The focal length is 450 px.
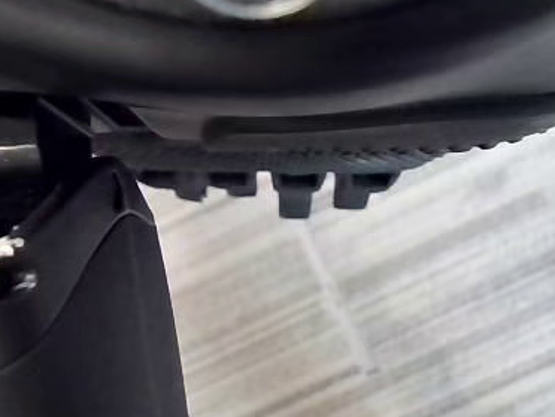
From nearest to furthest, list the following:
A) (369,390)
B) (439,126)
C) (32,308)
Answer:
(32,308) < (439,126) < (369,390)

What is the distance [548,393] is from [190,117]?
613 mm

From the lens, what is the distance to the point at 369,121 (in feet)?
0.235

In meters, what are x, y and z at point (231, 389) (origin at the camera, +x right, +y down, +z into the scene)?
(-0.057, 0.227, 0.561)

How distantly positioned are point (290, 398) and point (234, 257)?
0.190m

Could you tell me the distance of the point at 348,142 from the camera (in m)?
0.076

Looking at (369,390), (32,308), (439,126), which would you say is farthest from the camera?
(369,390)

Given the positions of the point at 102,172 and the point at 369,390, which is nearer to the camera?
the point at 102,172

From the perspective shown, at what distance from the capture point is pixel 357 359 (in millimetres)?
564

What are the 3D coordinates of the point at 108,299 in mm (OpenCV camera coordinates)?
(-25, 14, 64)

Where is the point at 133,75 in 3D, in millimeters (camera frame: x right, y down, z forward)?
(-17, -16, 52)

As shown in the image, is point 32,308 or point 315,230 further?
point 315,230

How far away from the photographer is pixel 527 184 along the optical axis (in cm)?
61.2

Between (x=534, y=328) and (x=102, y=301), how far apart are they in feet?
2.001

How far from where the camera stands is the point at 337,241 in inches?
24.09

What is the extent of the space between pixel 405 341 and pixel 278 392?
0.542 feet

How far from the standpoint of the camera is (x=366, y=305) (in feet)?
1.914

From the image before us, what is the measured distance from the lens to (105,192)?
65 mm

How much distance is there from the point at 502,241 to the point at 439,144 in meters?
0.575

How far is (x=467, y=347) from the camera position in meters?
0.562

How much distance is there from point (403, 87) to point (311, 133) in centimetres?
1.7

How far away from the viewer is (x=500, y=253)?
1.936 ft

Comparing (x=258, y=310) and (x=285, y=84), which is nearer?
(x=285, y=84)
